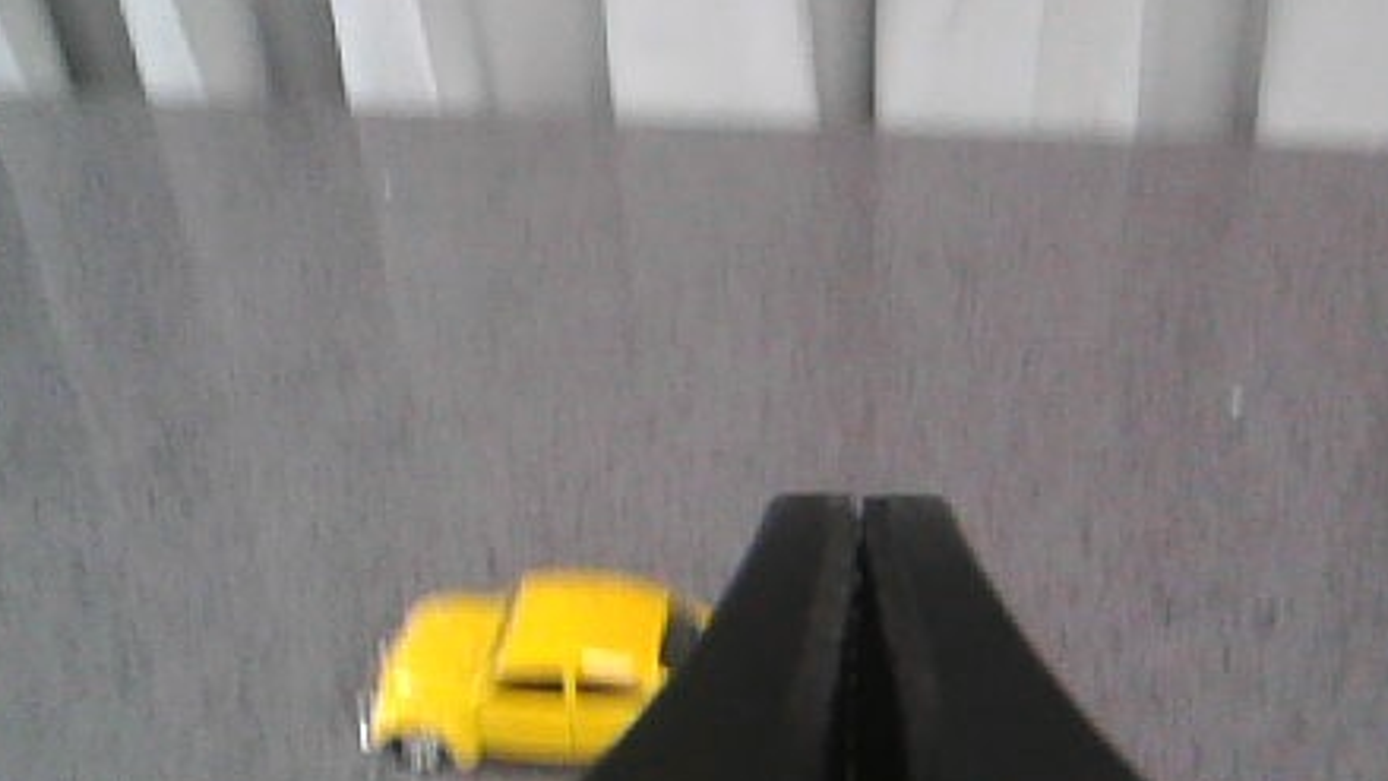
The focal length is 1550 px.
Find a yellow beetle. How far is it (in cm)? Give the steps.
Location: (539, 671)
Endpoints: (529, 573), (538, 760)
Apparent size = sqrt((538 - 529)**2 + (760 - 573)**2) = 187 px
Physical size ~ 5.1 cm
Distance from the camera = focal length * physical size / apparent size = 1550 * 5.1 / 187 = 42.3 cm
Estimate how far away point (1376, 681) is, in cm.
46.4
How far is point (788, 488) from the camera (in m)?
0.53
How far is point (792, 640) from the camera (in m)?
0.09
